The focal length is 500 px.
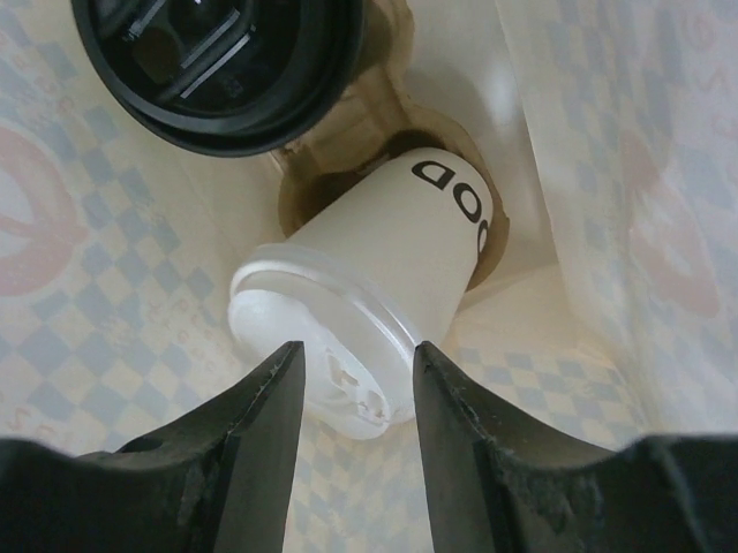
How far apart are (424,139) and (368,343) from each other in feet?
0.474

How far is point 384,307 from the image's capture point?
6.83 inches

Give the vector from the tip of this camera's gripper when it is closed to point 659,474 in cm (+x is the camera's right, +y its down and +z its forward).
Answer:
(2.2, -0.7, -11.7)

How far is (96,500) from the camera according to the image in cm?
4.0

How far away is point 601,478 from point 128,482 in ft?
0.132

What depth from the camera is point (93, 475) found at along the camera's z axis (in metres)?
0.040

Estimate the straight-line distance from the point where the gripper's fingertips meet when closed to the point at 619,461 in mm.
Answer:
115

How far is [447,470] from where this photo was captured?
0.288 feet

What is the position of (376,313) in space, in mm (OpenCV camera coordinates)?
(2, 13, 171)

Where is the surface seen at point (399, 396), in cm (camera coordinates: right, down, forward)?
(1.1, 4.3, 17.9)

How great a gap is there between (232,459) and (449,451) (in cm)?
3.8

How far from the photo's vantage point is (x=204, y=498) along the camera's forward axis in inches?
2.27

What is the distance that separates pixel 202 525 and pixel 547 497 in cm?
3.9

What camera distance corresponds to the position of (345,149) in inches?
11.02

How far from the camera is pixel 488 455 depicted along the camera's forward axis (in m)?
0.067

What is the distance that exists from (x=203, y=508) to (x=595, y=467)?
4.3 centimetres

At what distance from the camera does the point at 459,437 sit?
80 mm

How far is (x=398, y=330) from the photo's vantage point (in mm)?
173

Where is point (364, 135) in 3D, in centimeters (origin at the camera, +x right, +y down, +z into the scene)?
(-0.2, -7.8, 27.6)
